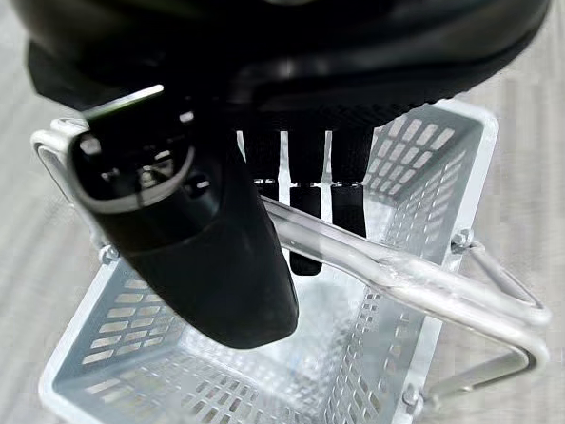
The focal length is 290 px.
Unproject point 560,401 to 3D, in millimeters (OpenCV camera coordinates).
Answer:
(497, 339, 488)

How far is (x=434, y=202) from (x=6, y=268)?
925mm

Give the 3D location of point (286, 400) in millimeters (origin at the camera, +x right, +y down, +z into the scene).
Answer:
(6, 281, 422)

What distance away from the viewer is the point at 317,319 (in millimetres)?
472

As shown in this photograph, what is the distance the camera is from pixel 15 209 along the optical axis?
0.757 meters

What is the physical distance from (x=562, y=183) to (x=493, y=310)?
764mm

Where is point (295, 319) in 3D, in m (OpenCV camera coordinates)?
(0.004, 0.036, 0.094)

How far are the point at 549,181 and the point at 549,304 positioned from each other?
28.7 centimetres

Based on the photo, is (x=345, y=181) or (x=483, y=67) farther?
(x=345, y=181)

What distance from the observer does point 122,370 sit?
1.043 feet

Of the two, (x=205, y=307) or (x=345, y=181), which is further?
(x=345, y=181)

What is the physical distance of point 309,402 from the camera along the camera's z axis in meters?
0.422

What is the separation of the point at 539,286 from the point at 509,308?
2.001 feet

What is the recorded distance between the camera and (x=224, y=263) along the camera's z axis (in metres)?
0.063

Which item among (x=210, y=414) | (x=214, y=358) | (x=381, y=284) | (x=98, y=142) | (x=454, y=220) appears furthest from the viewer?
(x=214, y=358)

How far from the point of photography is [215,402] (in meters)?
0.336

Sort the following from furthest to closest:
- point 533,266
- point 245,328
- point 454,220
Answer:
1. point 533,266
2. point 454,220
3. point 245,328

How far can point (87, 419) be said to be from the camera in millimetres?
239

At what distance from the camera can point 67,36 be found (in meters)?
0.043

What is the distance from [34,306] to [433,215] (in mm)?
825

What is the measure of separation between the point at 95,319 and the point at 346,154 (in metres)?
0.292

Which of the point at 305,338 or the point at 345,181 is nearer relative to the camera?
the point at 345,181

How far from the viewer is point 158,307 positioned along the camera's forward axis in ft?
1.295
